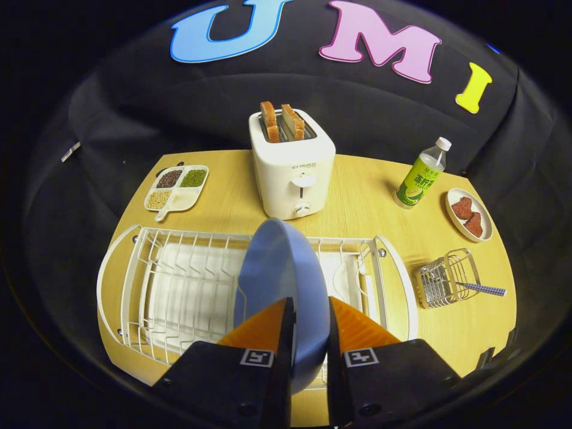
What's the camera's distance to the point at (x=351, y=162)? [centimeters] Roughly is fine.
Roughly 50 centimeters
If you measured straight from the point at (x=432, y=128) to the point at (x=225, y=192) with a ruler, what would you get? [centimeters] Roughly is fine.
Roughly 70 centimeters
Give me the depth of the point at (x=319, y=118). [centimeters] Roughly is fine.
Roughly 48 centimeters
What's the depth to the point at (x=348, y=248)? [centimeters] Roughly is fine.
Roughly 33 centimeters
